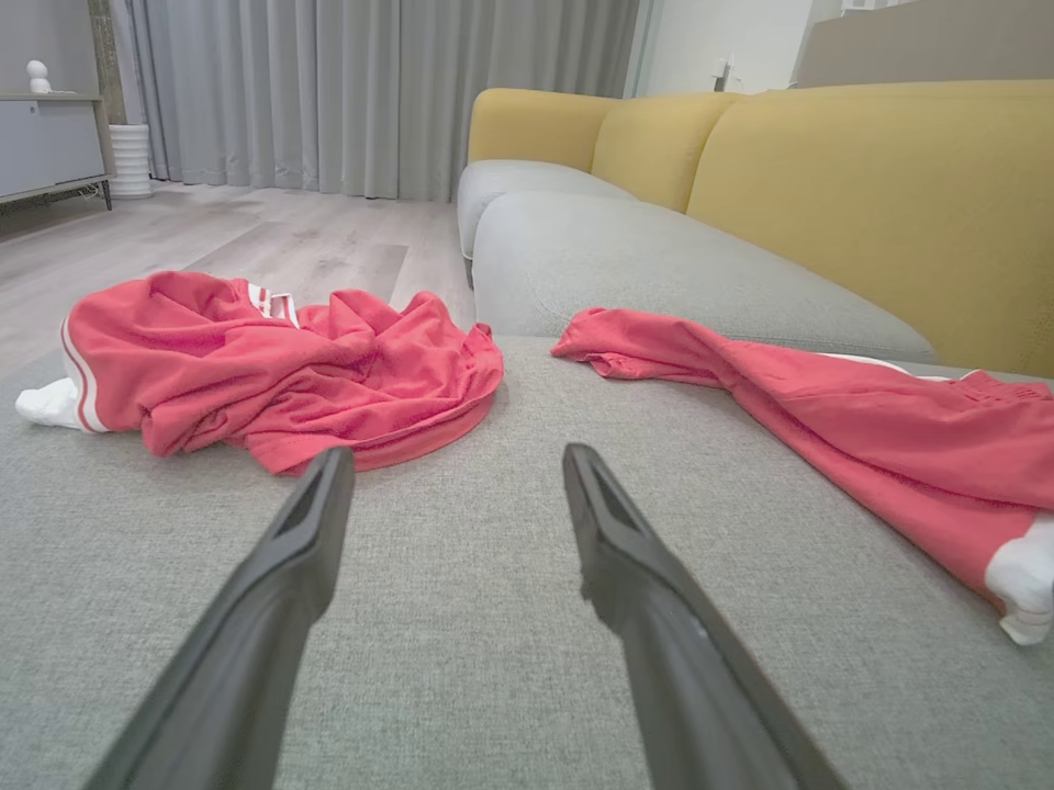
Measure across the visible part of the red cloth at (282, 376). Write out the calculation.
True size ≈ 22.8 cm
Endpoints: (69, 358), (492, 394)
Size in pixels = sqrt((492 - 69)^2 + (394 - 358)^2) = 425 px
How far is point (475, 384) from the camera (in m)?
0.316
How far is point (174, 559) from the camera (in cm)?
21.4
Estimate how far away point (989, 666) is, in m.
0.194
